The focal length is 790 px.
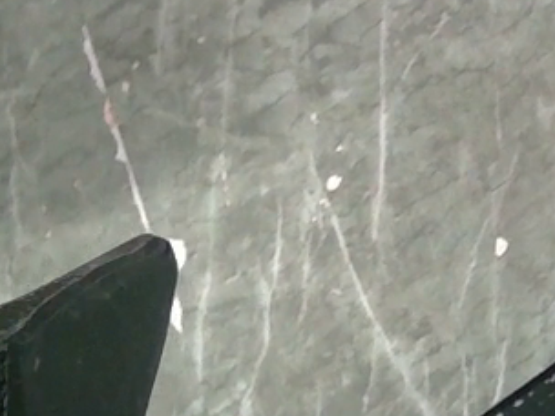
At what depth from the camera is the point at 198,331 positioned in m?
0.308

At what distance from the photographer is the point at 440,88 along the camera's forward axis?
0.376 meters

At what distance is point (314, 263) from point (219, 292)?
45 millimetres

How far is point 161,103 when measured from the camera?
30.4cm

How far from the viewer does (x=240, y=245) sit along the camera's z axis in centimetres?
31.8

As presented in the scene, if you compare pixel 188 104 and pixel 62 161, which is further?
pixel 188 104

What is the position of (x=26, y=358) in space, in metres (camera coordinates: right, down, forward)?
(-0.029, 0.018, 0.100)

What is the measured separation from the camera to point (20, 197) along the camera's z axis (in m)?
0.278

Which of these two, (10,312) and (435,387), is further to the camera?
(435,387)

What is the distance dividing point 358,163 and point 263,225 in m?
0.054

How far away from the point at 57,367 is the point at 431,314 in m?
0.279

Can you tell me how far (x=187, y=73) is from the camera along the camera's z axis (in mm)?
309

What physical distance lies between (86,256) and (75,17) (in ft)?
0.276

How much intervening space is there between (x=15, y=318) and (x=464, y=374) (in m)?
0.302

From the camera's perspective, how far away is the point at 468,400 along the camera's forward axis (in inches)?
14.82

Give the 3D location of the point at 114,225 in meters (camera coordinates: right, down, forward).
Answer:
(-0.056, 0.006, 0.294)

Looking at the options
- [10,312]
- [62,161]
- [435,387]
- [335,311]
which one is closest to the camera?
[10,312]

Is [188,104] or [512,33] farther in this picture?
[512,33]

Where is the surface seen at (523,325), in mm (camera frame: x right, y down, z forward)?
(128, 61, 398)

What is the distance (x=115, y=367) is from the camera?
0.418 ft

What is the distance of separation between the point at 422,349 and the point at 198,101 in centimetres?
15.4

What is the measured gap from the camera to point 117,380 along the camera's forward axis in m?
0.129

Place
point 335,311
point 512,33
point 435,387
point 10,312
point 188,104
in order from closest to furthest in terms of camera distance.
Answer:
point 10,312 < point 188,104 < point 335,311 < point 435,387 < point 512,33
